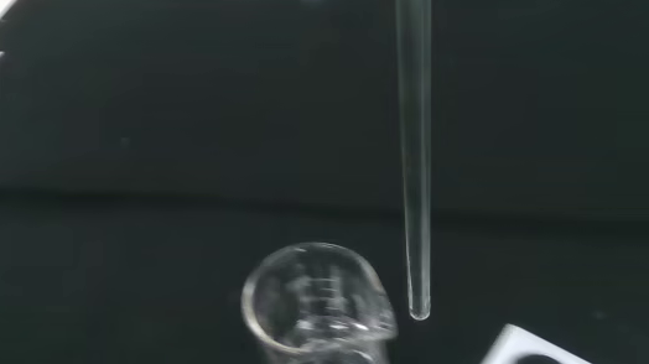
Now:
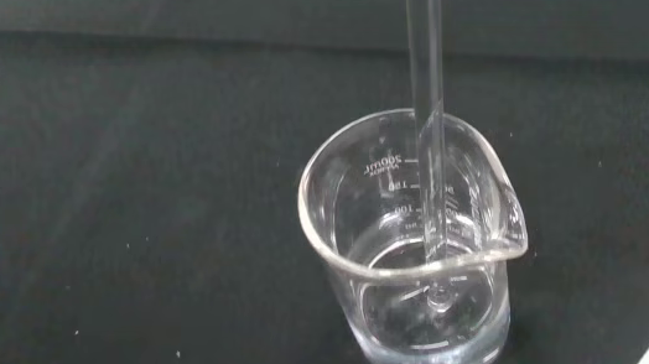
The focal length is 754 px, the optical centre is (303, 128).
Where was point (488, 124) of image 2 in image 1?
[373, 256]
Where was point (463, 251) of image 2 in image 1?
[356, 347]
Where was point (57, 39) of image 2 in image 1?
[28, 193]
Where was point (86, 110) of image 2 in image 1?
[56, 251]
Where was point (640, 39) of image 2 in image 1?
[476, 193]
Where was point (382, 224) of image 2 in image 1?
[299, 328]
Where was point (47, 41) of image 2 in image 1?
[20, 195]
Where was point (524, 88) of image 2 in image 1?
[397, 229]
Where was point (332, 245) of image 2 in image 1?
[266, 340]
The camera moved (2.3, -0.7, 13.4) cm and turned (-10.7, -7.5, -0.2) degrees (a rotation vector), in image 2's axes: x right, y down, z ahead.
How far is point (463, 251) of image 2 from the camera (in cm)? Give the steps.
In image 1: (356, 347)
Lens distortion: small
With the camera's turn undone = (356, 347) rotated by (10.7, 7.5, 0.2) degrees = (453, 203)
Parallax in y = 203 - 251 = -48 px
Pixels from centre = 203 - 128 = 75 px
Depth = (focal length · move down - pixels from centre · move ahead) / parallax = (754 · (-0.7) - 75 · 13.4) / (-48) = (-527.8 - 1005) / (-48) = -1532.8 / (-48) = 31.9 cm
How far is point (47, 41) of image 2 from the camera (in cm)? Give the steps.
In image 1: (20, 195)
Lens distortion: small
With the camera's turn undone = (20, 195) rotated by (10.7, 7.5, 0.2) degrees = (128, 53)
Parallax in x = 128 - 47 = 81 px
Pixels from centre = 128 - 303 = -175 px
Depth = (focal length · move right - pixels from centre · move ahead) / parallax = (754 · 2.3 - (-175) · 13.4) / 81 = (1734.2 - (-2345)) / 81 = 4079.2 / 81 = 50.4 cm
